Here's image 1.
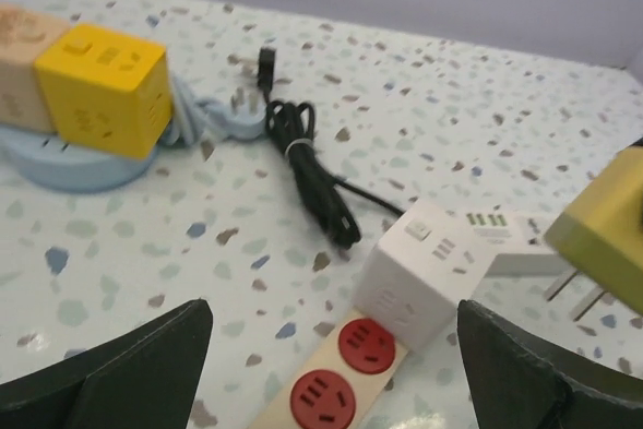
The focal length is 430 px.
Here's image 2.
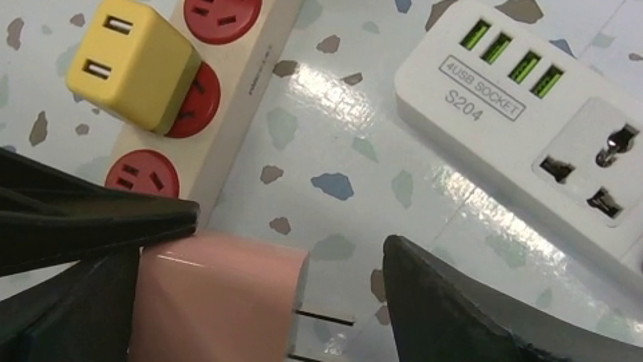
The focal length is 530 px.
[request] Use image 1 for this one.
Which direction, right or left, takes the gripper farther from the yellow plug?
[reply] left
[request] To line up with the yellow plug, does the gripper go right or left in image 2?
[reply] left
